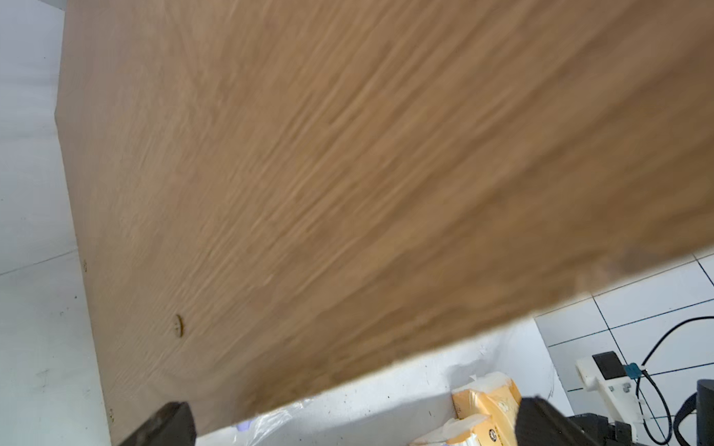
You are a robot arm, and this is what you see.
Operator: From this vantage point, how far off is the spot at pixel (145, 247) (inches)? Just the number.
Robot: 5.8
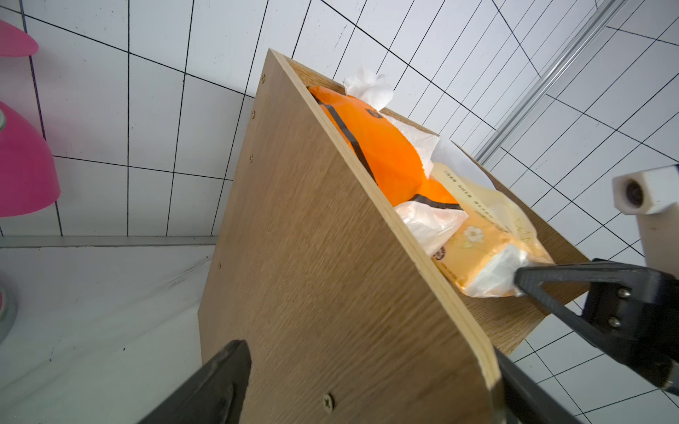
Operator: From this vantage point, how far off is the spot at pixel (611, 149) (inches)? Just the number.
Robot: 22.6
